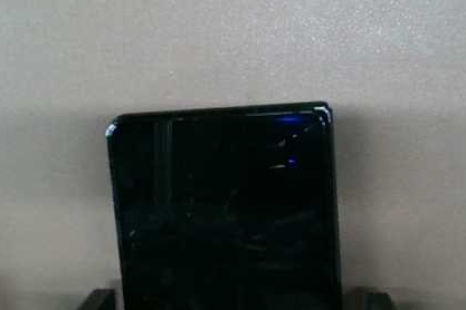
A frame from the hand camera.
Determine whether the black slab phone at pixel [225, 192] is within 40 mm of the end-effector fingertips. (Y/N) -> N.
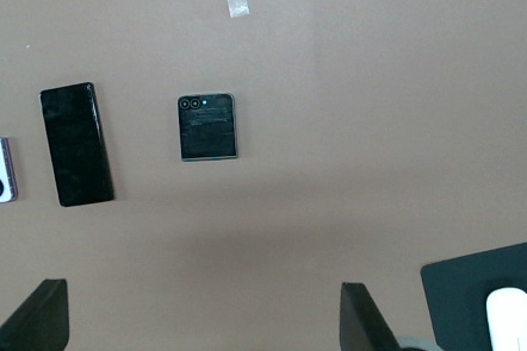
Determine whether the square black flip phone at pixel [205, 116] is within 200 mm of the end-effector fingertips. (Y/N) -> N.
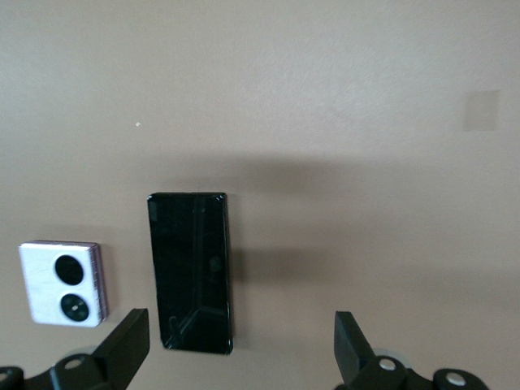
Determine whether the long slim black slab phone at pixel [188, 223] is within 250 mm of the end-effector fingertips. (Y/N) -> Y.
